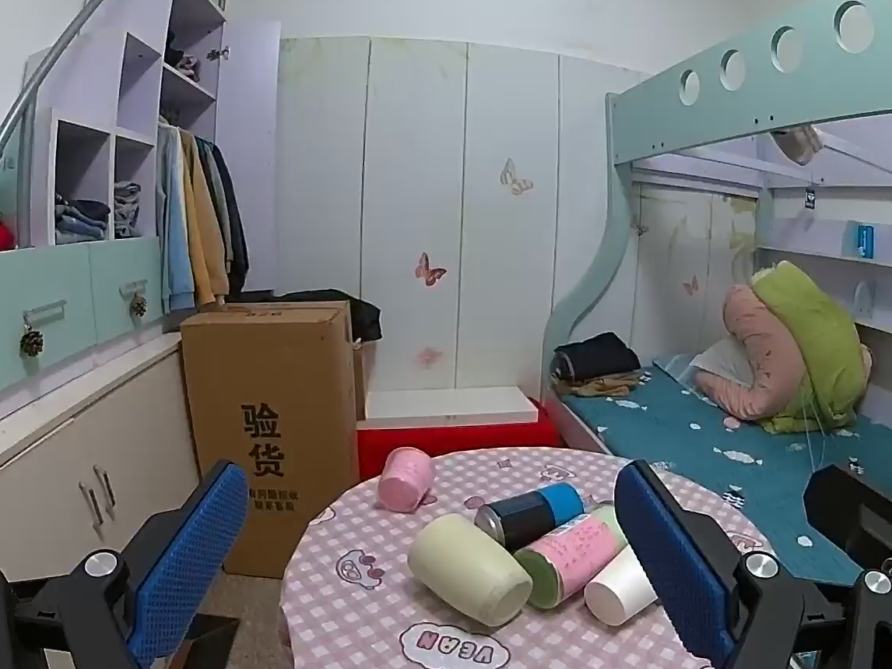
Input: 4 in: is the pink cup seen at column 406, row 477 wider than that? (Y/N)
Output: N
Input: Find the distance between the pink cup seen at column 406, row 477 and the camera.
Output: 22.5 in
Input: If you stretched a string from the pink cup seen at column 406, row 477 straight to the cardboard box seen at column 268, row 372, how long would it be?
Output: 28.4 in
